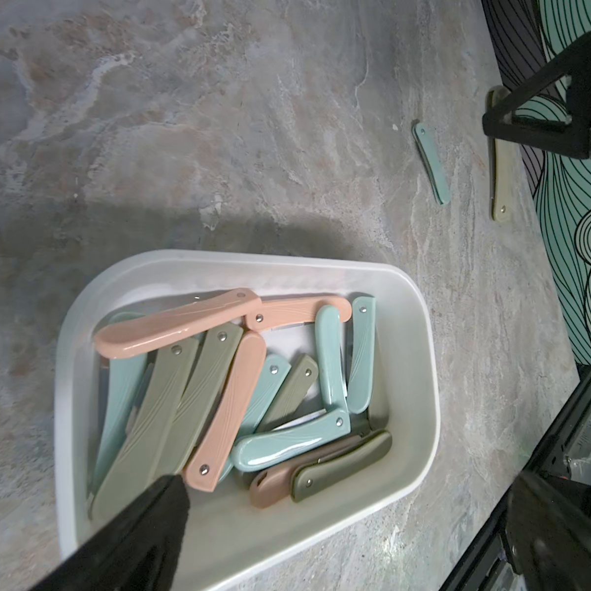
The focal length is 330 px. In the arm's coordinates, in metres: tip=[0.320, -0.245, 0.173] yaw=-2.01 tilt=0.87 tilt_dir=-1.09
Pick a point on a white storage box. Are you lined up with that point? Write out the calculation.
White storage box: pixel (237, 538)
Spot straight below the gripper: (211, 422)
Error right in the picture ~ 0.014 m
Error up in the picture ~ -0.060 m
Picture right, in the arm's axes = (cos(yaw), sin(yaw)) = (cos(-2.01), sin(-2.01)) = (-0.425, -0.905)
Picture up, in the arm's axes = (-sin(yaw), cos(yaw)) = (0.905, -0.425)
Move = error right * picture right + error up * picture up = 0.014 * (-0.425, -0.905) + (-0.060) * (0.905, -0.425) = (-0.060, 0.013) m
Goal = tip + move = (0.320, -0.245) + (-0.060, 0.013) = (0.260, -0.232) m
Length of the move = sqrt((-0.060)**2 + 0.013**2) = 0.061 m
Lined up (within 0.02 m)? 0.061 >= 0.02, so no
